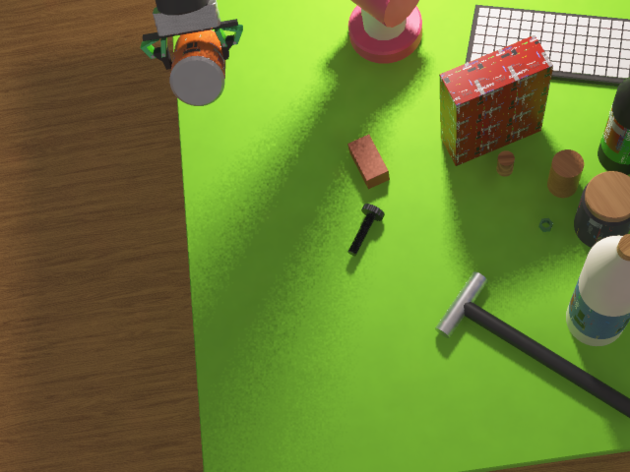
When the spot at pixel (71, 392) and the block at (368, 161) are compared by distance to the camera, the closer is the block at (368, 161).
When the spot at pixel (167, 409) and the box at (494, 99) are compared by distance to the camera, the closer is the box at (494, 99).
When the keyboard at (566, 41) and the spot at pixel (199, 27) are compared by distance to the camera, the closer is the spot at pixel (199, 27).
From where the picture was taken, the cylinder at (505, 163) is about 1.50 meters away.
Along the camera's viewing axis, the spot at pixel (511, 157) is 1.50 meters out.
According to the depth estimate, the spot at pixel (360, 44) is 1.62 meters from the camera.
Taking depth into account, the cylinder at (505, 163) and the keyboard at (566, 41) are 0.27 meters apart.
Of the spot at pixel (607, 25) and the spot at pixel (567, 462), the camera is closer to the spot at pixel (607, 25).
